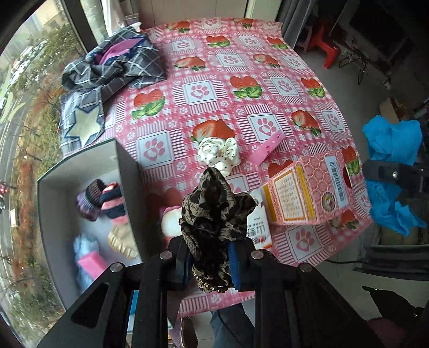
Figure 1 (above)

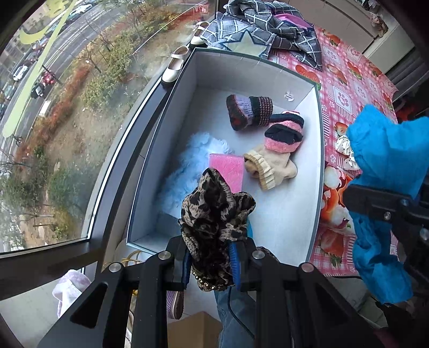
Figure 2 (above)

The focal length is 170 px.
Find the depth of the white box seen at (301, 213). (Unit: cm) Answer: 19.5 cm
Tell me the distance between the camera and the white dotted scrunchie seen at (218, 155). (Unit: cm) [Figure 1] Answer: 25.4 cm
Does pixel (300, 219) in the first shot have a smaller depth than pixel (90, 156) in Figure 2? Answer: yes
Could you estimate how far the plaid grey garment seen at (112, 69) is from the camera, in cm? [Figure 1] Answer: 27.9 cm
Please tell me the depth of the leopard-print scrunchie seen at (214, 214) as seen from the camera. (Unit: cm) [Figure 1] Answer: 9.2 cm
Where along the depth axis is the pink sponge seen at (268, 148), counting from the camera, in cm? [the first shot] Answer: 27.0 cm
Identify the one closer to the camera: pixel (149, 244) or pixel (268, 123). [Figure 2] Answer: pixel (149, 244)
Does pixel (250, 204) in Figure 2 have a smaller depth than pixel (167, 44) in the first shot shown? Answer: yes
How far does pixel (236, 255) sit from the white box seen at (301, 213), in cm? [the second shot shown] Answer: 15.8 cm
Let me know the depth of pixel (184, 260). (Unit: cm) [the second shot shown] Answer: 7.5 cm
